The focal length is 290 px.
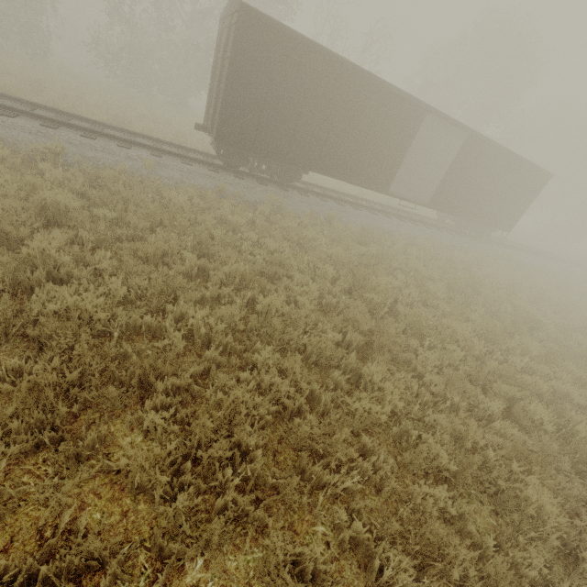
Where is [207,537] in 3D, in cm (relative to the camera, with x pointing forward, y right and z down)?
(261, -76, 217)

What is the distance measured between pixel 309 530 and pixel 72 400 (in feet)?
9.62

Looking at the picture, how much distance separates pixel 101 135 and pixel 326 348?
10404mm

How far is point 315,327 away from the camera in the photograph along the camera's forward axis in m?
6.12

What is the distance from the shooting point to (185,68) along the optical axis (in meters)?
24.0

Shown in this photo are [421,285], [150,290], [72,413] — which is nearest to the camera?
[72,413]

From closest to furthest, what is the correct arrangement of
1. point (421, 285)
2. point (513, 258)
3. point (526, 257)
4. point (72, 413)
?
1. point (72, 413)
2. point (421, 285)
3. point (513, 258)
4. point (526, 257)

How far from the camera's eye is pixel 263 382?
4.24 metres

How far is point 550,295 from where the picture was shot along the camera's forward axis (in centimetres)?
1392

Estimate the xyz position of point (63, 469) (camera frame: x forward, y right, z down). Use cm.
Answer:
(285, -223, 171)

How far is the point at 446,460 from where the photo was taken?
156 inches

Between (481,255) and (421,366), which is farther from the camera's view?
(481,255)

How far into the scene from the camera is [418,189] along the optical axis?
1831cm

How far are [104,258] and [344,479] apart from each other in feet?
16.9

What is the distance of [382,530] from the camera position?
3184 millimetres

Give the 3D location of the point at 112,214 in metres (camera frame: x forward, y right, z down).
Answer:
(6.52, -4.02, -1.76)

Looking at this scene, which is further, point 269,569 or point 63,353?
point 63,353

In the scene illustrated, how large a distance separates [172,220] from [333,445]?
6504 millimetres

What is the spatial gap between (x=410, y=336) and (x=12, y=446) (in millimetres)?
6789

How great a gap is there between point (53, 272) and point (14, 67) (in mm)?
19616

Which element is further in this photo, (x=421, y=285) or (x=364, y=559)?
(x=421, y=285)

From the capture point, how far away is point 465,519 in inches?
144

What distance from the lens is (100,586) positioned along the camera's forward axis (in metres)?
2.32
